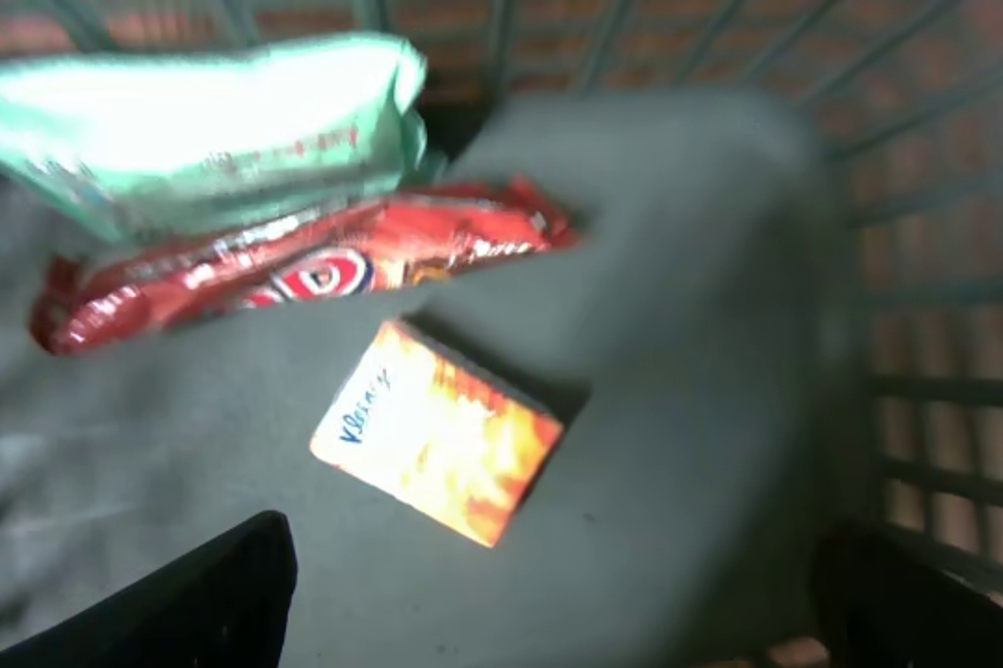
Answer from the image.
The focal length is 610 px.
If a laser pointer's dot moved from the small orange-and-white cardboard pack @ (437, 431) to the pale green-and-white plastic packet @ (192, 121) on a screen displaying this picture, would it travel right or left?
left
Starting at the small orange-and-white cardboard pack @ (437, 431) in the picture, which direction, right or left, leads horizontally to the pale green-and-white plastic packet @ (192, 121)?
left
For someone behind the camera facing the same way, is the shiny red foil wrapper @ (303, 269) on their right-hand side?
no
